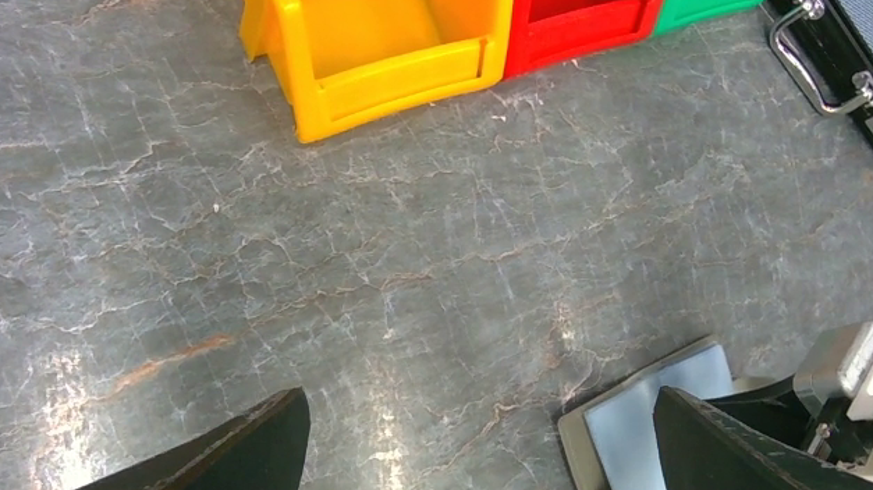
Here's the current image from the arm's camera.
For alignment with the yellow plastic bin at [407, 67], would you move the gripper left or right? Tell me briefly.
Left, that's it.
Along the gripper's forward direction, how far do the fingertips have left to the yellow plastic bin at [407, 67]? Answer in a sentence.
It's 20.3cm.
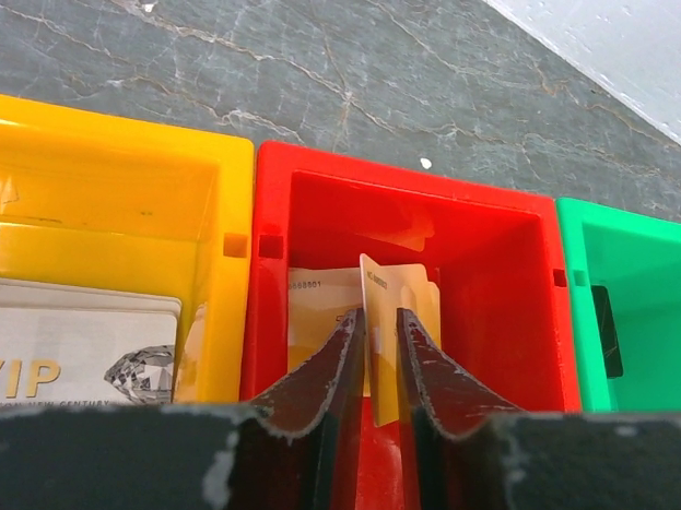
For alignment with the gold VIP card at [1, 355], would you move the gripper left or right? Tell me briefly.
Left, that's it.
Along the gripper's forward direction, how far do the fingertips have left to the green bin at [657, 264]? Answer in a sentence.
It's 7.8cm.
